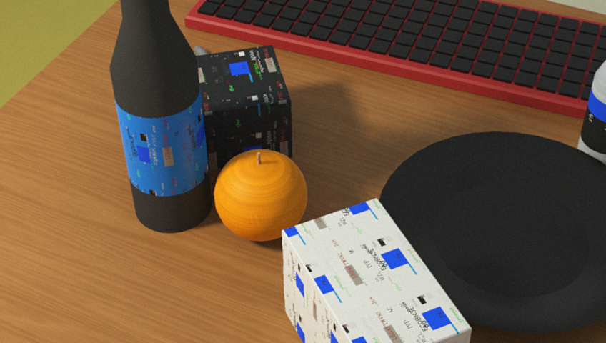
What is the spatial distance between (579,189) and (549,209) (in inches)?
1.21

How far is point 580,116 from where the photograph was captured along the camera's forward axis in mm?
850

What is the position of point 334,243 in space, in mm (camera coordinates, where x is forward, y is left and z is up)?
(639, -20, -46)

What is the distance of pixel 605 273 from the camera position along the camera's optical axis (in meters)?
0.716

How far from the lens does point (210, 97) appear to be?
2.567ft

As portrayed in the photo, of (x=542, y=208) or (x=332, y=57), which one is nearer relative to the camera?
(x=542, y=208)

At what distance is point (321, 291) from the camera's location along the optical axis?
2.004ft

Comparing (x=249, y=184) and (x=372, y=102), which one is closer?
(x=249, y=184)

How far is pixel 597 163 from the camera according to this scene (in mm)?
783

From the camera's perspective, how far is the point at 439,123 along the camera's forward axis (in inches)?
33.52

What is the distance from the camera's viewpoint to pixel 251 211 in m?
0.714

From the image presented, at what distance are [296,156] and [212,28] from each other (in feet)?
0.615

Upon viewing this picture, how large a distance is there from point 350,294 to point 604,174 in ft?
0.903

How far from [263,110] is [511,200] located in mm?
205

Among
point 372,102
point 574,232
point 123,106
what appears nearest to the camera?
point 123,106

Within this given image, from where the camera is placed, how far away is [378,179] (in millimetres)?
802

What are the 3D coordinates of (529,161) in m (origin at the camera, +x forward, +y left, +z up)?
(0.798, -0.180, 0.008)

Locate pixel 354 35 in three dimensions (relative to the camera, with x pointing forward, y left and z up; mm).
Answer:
(915, -47, 124)

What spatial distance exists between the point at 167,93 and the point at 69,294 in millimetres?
167

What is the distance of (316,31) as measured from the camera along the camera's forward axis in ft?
3.018

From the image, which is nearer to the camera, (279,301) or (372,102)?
(279,301)

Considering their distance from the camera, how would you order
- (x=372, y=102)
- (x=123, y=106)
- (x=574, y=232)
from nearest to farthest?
(x=123, y=106) → (x=574, y=232) → (x=372, y=102)

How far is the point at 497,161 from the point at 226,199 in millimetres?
226
